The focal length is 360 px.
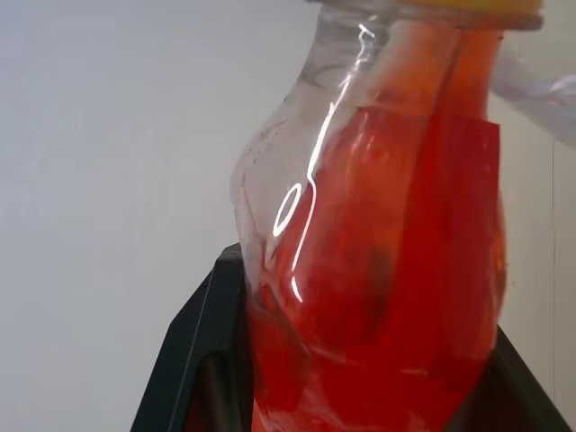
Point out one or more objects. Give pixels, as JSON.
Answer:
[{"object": "drink", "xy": [396, 297]}]

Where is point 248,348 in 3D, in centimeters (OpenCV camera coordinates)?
(-0.8, 2.6, 7.0)

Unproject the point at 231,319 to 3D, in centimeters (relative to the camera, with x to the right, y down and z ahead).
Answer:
(-1.0, 1.9, 6.5)

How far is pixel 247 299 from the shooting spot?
7.2cm

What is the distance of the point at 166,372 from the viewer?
0.059 meters

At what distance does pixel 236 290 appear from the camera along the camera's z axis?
0.228 feet

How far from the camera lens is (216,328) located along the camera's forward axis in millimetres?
64

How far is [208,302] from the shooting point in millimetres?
68

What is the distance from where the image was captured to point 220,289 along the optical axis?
0.070 m

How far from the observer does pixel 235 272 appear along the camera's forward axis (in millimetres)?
73

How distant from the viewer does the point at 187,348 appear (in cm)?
6.2
